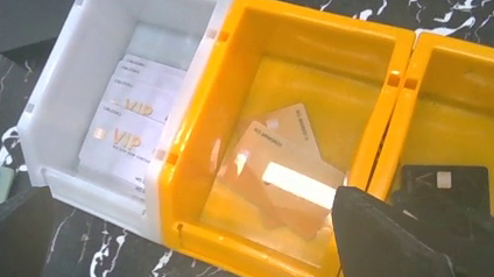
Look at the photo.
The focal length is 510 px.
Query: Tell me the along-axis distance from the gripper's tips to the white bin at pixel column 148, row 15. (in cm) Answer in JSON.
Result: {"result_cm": 26.2}
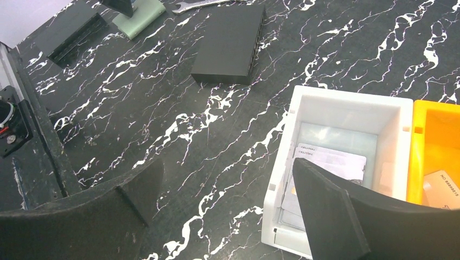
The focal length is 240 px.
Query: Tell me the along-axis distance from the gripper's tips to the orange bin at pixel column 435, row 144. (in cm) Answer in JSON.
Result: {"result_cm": 8.2}
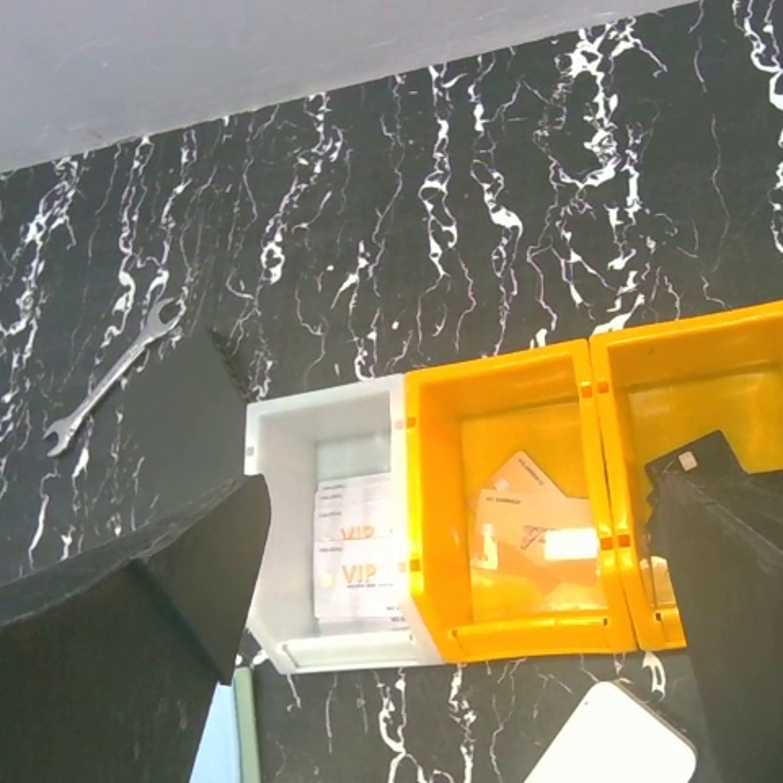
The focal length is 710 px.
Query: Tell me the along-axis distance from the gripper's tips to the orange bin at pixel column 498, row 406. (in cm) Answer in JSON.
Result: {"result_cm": 23.1}
